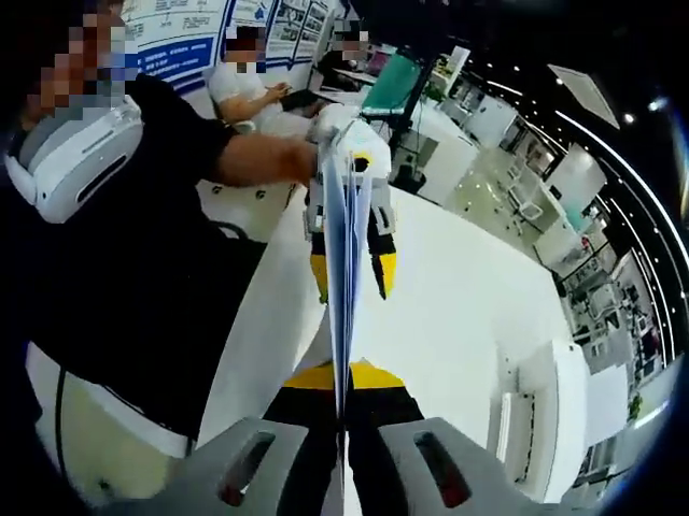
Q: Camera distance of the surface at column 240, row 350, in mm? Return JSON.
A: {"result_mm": 291}
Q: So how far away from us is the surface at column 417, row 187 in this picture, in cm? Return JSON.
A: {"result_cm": 184}
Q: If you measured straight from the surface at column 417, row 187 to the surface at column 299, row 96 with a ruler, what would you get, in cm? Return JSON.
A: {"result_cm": 122}
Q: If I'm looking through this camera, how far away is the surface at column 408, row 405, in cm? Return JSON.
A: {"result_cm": 7}
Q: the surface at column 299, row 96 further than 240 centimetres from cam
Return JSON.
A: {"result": false}
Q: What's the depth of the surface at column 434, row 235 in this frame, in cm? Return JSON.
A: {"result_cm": 59}
